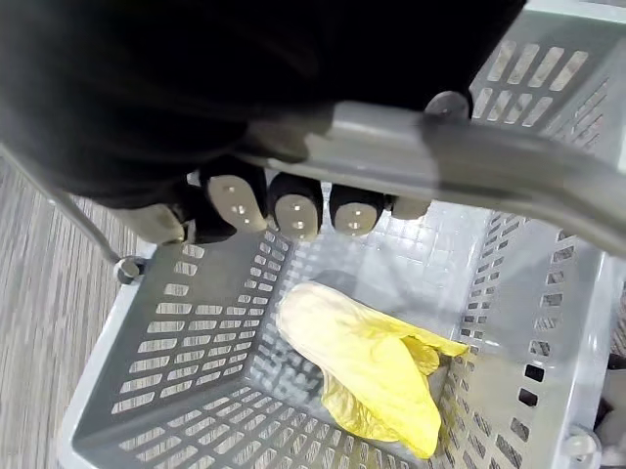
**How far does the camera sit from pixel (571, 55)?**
Roughly 17.5 cm.

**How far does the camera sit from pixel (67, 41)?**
Roughly 3.9 cm.

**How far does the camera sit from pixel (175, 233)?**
Roughly 9.1 cm.

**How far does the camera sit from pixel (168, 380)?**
Roughly 24.0 cm.

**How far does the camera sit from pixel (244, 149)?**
Roughly 6.8 cm.

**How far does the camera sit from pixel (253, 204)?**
Roughly 8.4 cm.

